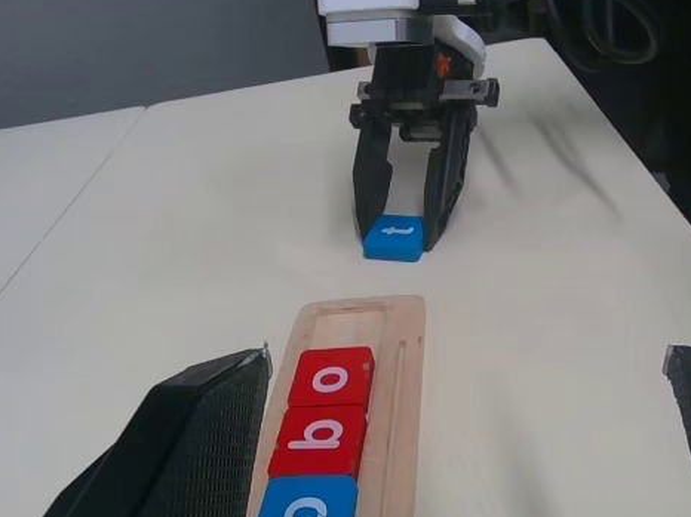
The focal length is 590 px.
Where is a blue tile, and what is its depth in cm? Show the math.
Position in the image: (395, 239)
Endpoints: (367, 236), (423, 240)
Span in the image = √((423 − 367)² + (240 − 236)²) = 56 px
True span ≈ 3.4 cm
Depth = focal length × true span ÷ span in the image = 590 × 3.4 ÷ 56 = 35.8 cm
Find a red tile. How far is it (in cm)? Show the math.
Position in the image: (322, 437)
Endpoints: (278, 440), (362, 442)
Span in the image = √((362 − 278)² + (442 − 440)²) = 84 px
True span ≈ 3.4 cm
Depth = focal length × true span ÷ span in the image = 590 × 3.4 ÷ 84 = 23.9 cm
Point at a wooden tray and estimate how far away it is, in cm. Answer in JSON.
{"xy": [387, 326], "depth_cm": 28.8}
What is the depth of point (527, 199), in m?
0.366
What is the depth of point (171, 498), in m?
0.066
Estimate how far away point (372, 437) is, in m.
0.233
